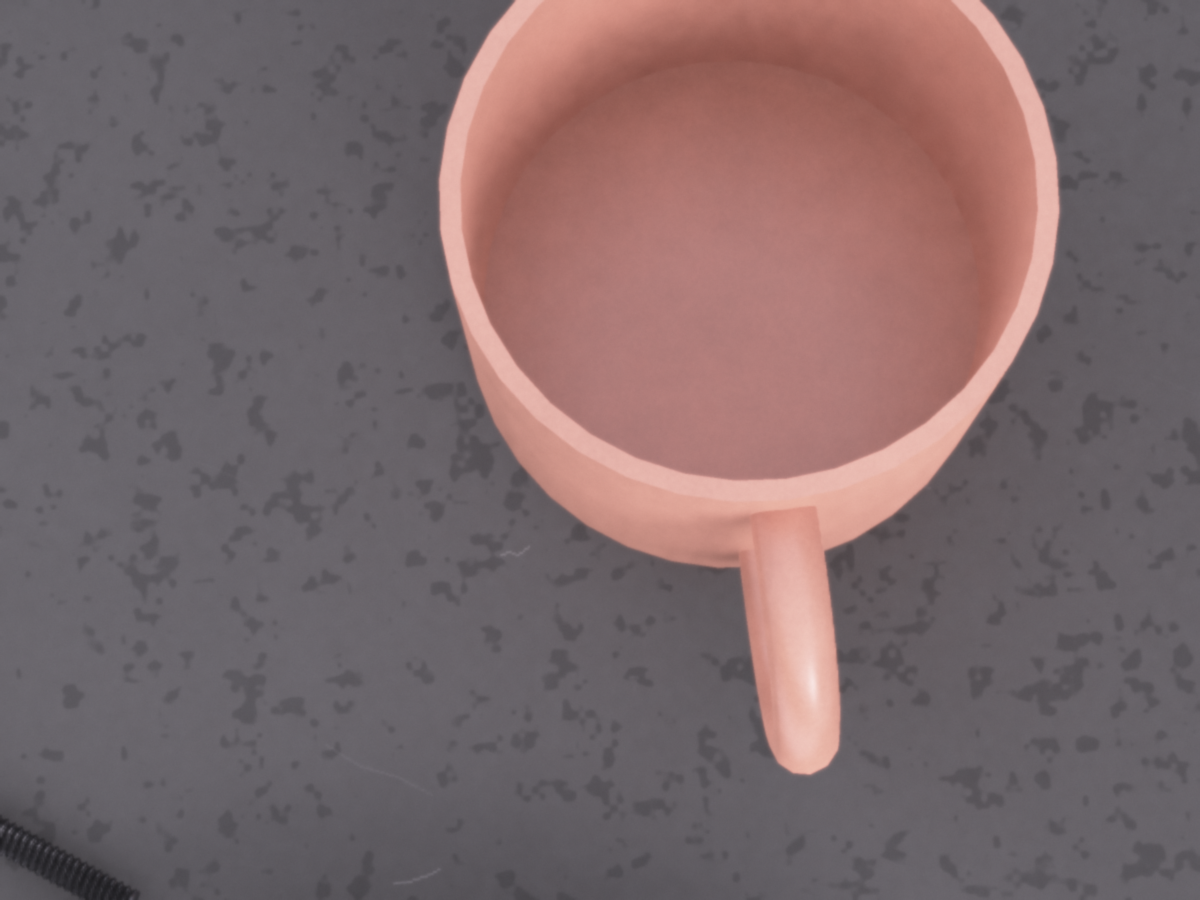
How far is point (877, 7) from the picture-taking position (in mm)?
464

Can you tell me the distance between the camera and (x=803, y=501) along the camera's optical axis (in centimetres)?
43.2

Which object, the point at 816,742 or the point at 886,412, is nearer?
the point at 816,742

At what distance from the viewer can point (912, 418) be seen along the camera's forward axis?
50.3cm

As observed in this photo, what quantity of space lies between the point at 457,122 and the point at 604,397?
80mm

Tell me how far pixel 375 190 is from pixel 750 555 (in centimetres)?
9.2

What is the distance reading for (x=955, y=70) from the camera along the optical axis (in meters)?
0.46

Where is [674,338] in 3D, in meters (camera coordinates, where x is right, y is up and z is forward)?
(0.012, 0.018, 0.505)

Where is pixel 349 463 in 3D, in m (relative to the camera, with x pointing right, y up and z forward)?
(-0.042, -0.002, 0.507)

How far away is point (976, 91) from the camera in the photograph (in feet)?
1.50

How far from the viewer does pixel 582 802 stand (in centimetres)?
49.7

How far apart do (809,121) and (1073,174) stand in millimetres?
45

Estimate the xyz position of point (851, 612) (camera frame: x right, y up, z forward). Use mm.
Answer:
(41, -27, 502)

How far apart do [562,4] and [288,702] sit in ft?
0.42

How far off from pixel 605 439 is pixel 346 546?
0.05 m

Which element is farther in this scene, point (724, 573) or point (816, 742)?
point (724, 573)

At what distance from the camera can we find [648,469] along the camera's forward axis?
0.43m

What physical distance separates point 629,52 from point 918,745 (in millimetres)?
122

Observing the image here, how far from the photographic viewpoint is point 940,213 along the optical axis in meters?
0.51

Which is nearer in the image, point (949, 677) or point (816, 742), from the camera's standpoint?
point (816, 742)

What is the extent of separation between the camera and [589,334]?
506mm
